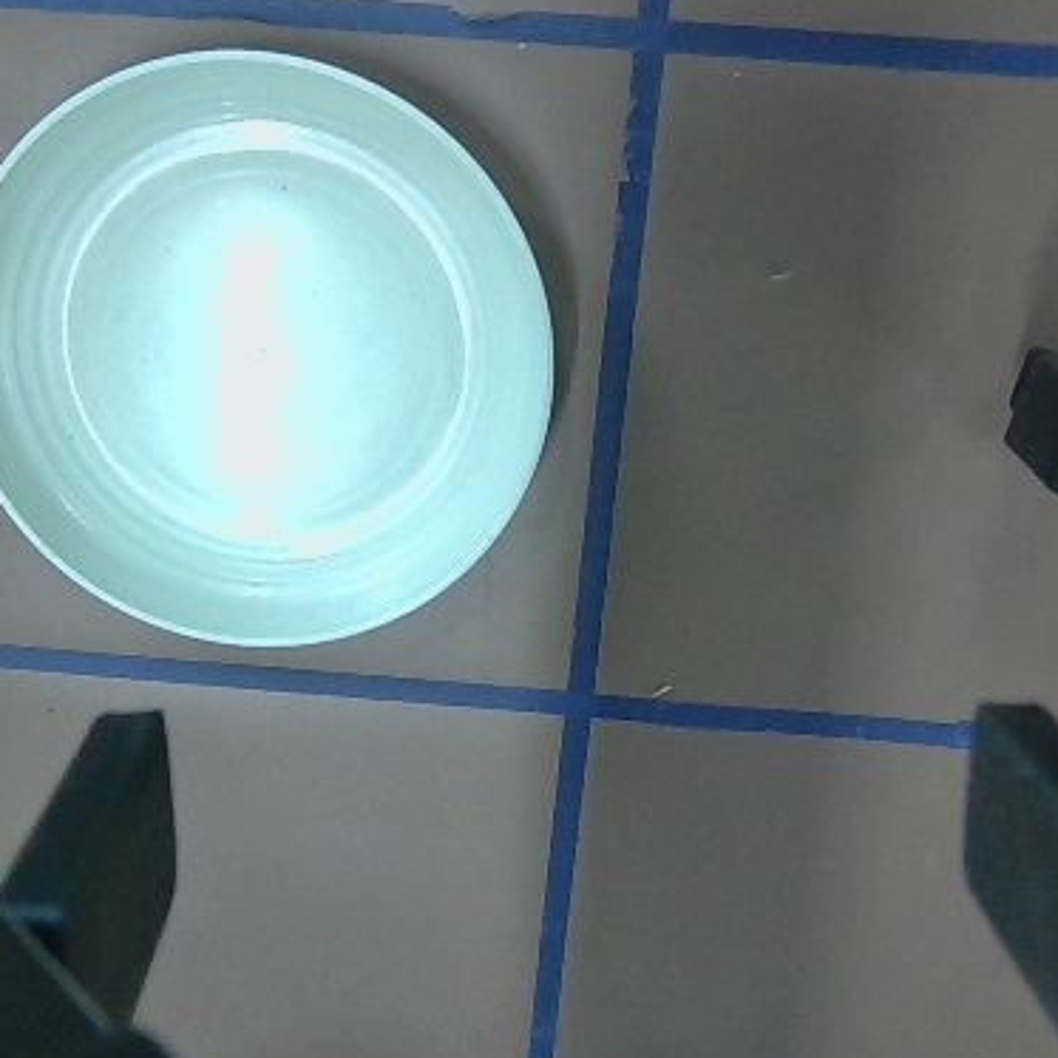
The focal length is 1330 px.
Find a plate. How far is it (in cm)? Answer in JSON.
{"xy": [256, 367], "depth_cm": 44.6}
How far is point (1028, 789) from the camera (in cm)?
12.8
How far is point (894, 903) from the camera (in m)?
0.504
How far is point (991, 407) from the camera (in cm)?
44.5
